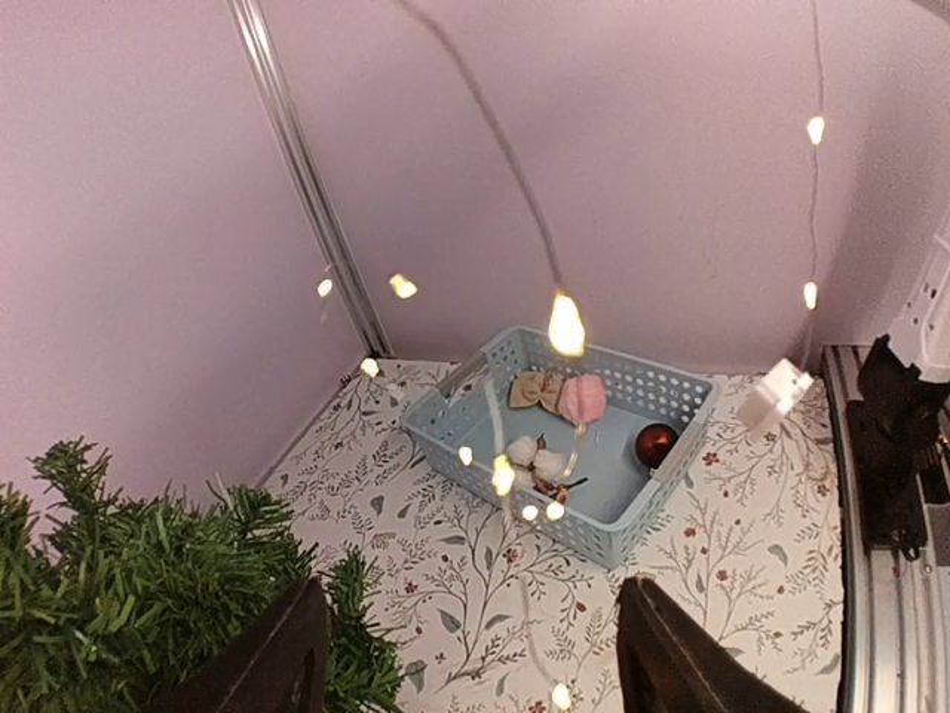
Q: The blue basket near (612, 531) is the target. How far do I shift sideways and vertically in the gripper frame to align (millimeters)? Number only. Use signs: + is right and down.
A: (111, 201)
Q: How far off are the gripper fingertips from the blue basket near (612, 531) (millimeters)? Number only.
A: 313
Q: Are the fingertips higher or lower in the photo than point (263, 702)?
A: higher
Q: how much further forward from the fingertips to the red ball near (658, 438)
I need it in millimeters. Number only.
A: 338
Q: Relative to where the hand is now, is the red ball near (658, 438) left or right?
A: right
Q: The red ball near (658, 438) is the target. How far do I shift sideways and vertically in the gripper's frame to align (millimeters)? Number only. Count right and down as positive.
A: (189, 203)
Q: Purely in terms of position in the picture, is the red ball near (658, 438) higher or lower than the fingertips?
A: higher
